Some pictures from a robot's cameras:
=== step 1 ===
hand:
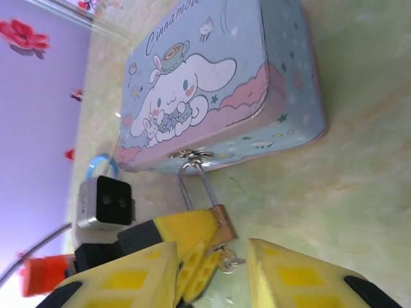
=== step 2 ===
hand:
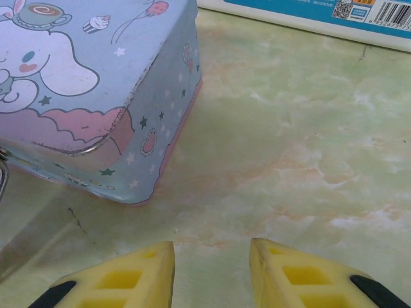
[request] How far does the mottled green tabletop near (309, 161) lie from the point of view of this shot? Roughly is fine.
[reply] 170 millimeters
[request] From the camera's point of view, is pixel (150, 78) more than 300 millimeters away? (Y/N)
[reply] N
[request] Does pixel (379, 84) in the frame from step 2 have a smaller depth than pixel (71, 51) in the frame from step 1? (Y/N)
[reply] Y
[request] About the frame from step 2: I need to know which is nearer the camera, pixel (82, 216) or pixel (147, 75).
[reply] pixel (147, 75)
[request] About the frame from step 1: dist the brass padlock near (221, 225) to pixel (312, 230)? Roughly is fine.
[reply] 65 millimeters
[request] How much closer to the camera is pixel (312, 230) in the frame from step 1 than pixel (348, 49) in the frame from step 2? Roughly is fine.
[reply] 44 millimeters
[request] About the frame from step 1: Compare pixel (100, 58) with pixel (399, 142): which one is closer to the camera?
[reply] pixel (399, 142)
